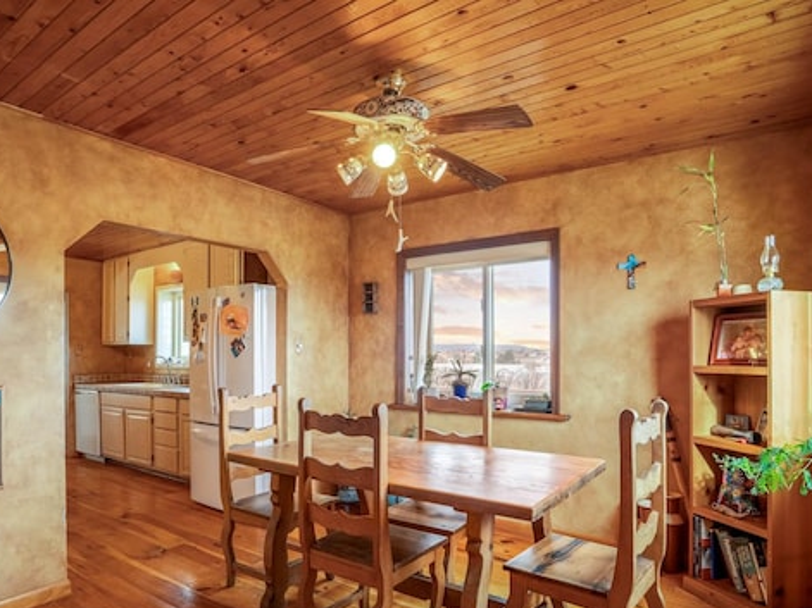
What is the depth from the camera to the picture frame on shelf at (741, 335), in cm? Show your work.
Edge pixels: (710, 344), (767, 344)
Actual size across the line of sight ≈ 28.7 cm
Size in the image = 767 - 710 = 57 px
Focal length ≈ 540 px
Distance = focal length * actual size / size in the image = 540 * 28.7 / 57 = 271.9 cm
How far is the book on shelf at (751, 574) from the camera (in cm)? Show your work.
Edge pixels: (742, 537), (759, 602)
Actual size across the line of sight ≈ 31.8 cm
Size in the image = sqrt((759 - 742)^2 + (602 - 537)^2) = 67 px
Distance = focal length * actual size / size in the image = 540 * 31.8 / 67 = 256.3 cm
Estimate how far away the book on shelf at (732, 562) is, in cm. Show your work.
Edge pixels: (721, 530), (739, 593)
Actual size across the line of sight ≈ 32.2 cm
Size in the image = sqrt((739 - 721)^2 + (593 - 530)^2) = 66 px
Distance = focal length * actual size / size in the image = 540 * 32.2 / 66 = 263.5 cm
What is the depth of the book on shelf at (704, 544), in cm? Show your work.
Edge pixels: (703, 517), (703, 579)
Actual size across the line of sight ≈ 31.5 cm
Size in the image = 579 - 517 = 62 px
Distance = focal length * actual size / size in the image = 540 * 31.5 / 62 = 274.4 cm
